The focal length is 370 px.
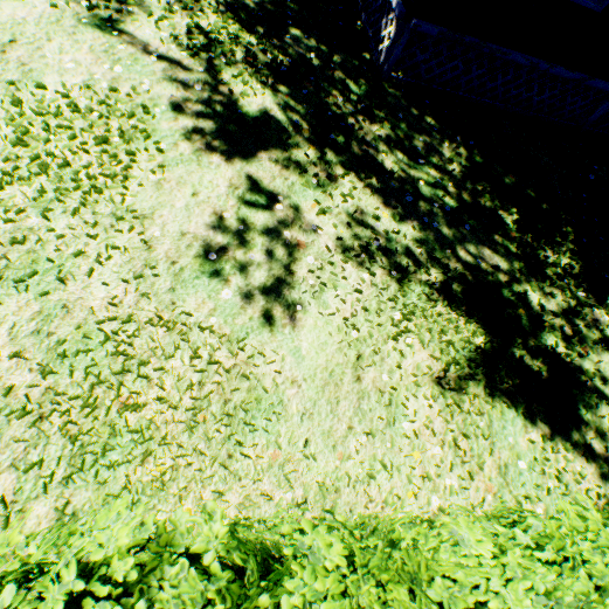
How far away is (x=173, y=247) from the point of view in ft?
13.0

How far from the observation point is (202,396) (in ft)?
11.2

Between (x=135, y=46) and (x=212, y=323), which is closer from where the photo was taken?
(x=212, y=323)

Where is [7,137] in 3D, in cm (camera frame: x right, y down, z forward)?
(-315, -178, 390)

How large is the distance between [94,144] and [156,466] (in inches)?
138

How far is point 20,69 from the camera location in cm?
433

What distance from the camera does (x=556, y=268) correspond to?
5.62 meters

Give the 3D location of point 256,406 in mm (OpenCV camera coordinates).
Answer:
(-443, 936, 3518)

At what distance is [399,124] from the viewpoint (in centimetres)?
621

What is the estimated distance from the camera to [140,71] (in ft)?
16.1

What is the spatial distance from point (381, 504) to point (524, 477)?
172cm

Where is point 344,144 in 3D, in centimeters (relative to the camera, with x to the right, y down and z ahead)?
(60, -243, 554)

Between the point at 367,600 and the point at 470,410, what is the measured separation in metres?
3.12

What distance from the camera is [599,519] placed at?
217 cm

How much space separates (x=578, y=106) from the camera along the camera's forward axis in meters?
7.73

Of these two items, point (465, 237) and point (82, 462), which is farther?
point (465, 237)

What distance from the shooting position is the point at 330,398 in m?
3.77

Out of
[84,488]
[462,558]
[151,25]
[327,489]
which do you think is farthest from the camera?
[151,25]

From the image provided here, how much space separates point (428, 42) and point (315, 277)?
5.00 meters

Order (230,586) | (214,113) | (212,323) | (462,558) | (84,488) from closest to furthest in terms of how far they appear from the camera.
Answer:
1. (230,586)
2. (462,558)
3. (84,488)
4. (212,323)
5. (214,113)

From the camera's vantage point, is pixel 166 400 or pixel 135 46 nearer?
pixel 166 400

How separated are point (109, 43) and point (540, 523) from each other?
6855 mm

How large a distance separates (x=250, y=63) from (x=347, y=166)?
236 cm
